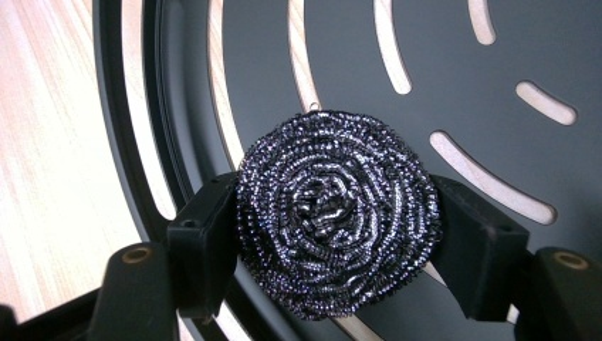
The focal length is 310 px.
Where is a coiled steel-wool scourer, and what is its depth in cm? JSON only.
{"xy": [340, 229], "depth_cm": 6.9}
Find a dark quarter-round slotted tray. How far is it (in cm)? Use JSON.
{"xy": [496, 117], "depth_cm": 12.6}
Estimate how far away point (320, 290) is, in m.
0.070
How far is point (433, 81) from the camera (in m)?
0.131
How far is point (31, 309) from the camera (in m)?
0.150
